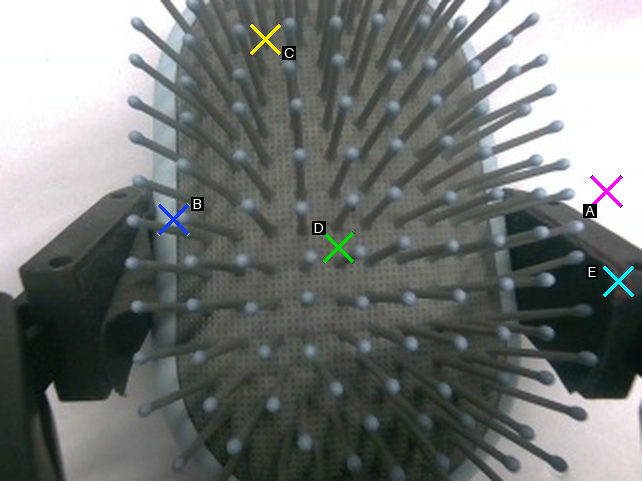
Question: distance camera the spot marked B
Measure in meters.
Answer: 0.08

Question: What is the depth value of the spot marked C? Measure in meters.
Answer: 0.08

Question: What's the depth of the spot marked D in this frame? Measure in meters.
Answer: 0.08

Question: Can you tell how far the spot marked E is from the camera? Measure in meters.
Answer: 0.06

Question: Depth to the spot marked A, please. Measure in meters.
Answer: 0.11

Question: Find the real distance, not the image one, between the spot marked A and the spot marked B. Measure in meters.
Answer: 0.10

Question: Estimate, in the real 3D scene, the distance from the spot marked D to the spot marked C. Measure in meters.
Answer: 0.04

